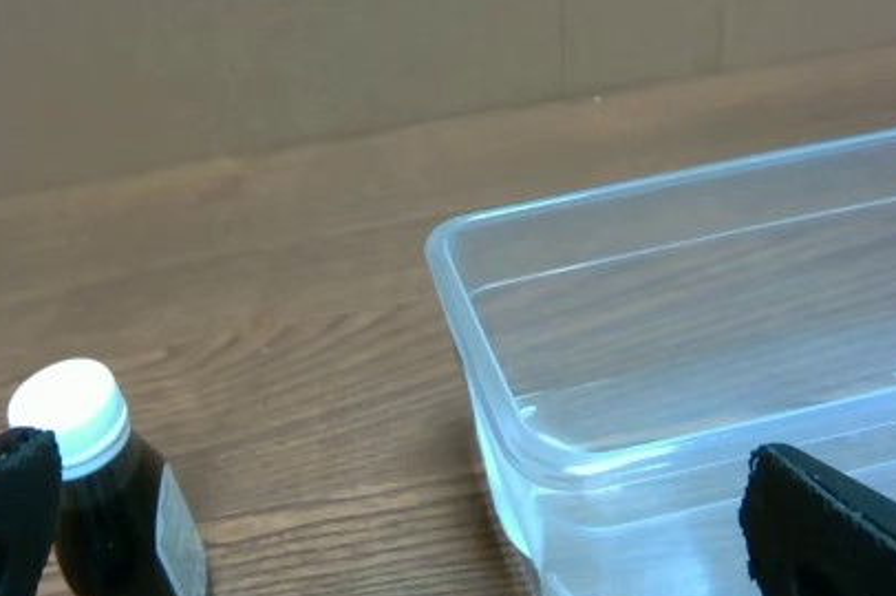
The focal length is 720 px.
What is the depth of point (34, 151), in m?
0.592
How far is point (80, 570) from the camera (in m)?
0.208
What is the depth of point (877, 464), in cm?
20.0
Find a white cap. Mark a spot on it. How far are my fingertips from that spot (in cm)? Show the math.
Where the fingertips would meet: pixel (392, 469), depth ≈ 9.5 cm
White cap: pixel (67, 402), depth ≈ 20.2 cm
Forward = object depth − fingertip depth = 20.2 − 9.5 = 10.7 cm
Right of the fingertips ≈ -9.3 cm
Down from the fingertips ≈ 1.9 cm
Straight-line distance = √(forward² + right² + down²) = √(10.7² + (-9.3)² + 1.9²) = 14.3 cm
